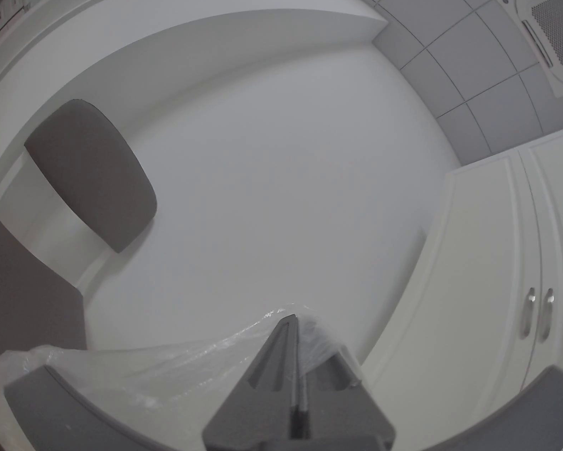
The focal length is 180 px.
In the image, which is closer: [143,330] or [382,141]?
[143,330]

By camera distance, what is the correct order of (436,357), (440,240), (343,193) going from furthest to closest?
(343,193), (440,240), (436,357)

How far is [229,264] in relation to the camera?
55.0cm

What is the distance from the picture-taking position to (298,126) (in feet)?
2.308

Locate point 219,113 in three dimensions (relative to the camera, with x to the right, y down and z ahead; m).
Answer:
(-0.235, -0.410, 0.602)

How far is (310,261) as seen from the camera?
0.636m

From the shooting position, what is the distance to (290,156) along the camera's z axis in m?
0.670

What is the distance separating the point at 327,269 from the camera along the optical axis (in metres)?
0.653

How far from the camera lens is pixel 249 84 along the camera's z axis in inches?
25.98

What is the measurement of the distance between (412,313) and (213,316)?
58.7cm

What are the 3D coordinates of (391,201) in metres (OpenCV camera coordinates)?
(0.546, -0.122, 0.824)

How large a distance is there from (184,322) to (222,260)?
22.5cm

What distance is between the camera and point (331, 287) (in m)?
0.648

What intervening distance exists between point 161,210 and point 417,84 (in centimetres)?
227.4

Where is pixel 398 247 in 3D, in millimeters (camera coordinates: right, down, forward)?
(569, 111, 794)

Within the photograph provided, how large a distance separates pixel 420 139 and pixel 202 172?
1.472 m

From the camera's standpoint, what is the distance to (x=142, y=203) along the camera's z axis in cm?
43.2

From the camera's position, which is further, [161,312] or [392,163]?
[392,163]

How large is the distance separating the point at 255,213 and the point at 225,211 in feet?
0.313

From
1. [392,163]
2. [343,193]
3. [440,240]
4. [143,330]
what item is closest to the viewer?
[143,330]

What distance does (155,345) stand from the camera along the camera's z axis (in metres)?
0.442

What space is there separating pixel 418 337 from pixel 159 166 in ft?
2.932
